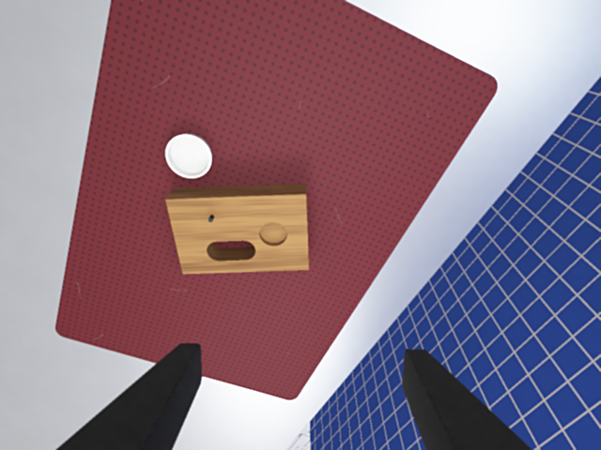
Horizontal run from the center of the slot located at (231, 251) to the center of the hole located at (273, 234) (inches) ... 2.2
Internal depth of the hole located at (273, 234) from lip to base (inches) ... 0.3
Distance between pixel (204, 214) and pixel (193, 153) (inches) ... 2.7
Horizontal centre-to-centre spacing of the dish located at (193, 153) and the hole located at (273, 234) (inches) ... 5.0
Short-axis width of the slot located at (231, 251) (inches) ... 1.1
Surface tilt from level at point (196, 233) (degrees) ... 0
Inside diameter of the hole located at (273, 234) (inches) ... 1.3
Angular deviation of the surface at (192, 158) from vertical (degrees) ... 90
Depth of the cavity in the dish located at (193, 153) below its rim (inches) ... 0.3
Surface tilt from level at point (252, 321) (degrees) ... 0
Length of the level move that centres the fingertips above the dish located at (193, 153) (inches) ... 5.4
